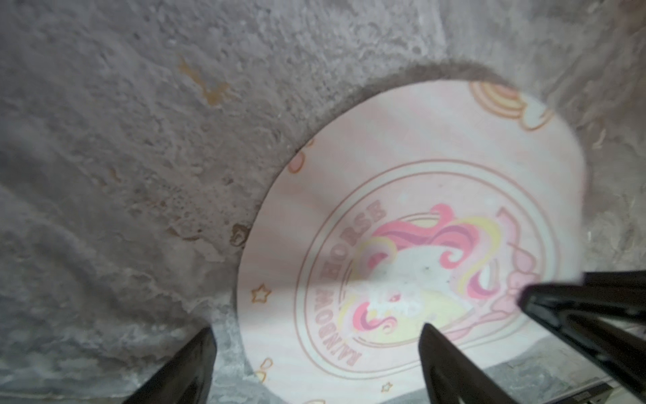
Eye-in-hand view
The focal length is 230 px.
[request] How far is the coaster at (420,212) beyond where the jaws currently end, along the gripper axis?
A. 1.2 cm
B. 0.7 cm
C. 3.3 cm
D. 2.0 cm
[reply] C.
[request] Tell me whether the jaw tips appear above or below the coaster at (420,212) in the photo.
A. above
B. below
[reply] B.
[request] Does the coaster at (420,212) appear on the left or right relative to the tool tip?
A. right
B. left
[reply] A.
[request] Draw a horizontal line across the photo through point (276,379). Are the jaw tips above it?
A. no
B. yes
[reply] B.
